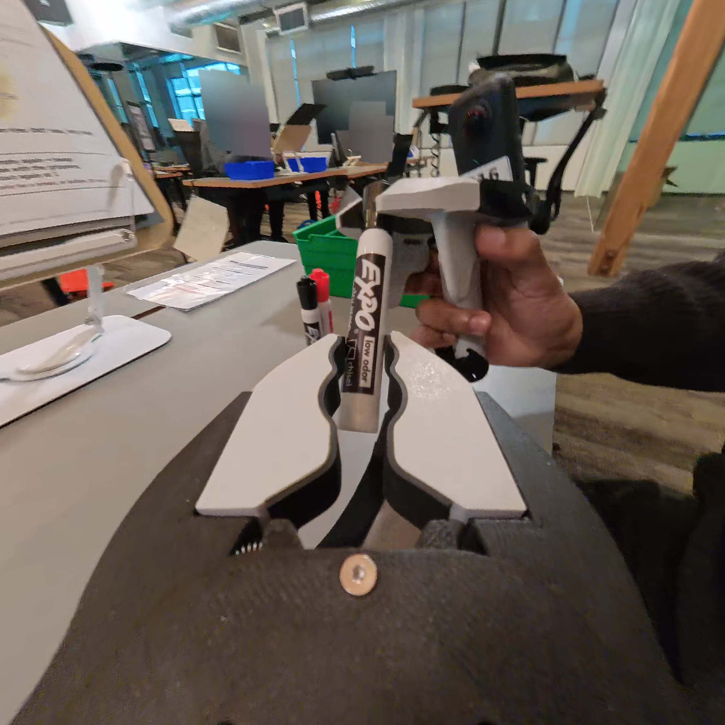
(1) Could you figure out which of the point at (111, 549) and the point at (226, 232) is farther away? Tell me briefly.
Solution: The more distant is the point at (226, 232).
(2) Could you figure out which of the point at (143, 460) and the point at (78, 587) is farther away? Tell me briefly.
Solution: The more distant is the point at (143, 460).
(3) Could you figure out which of the point at (369, 442) and the point at (522, 311) is farther away? Tell me briefly.
Solution: The more distant is the point at (369, 442).
(4) Please estimate how far the point at (369, 442) lies from the point at (111, 549). Tell me briefly.
Solution: Just about 223 millimeters.
(5) distance camera the point at (480, 165)
Tell me briefly.
Solution: Its depth is about 230 millimeters.
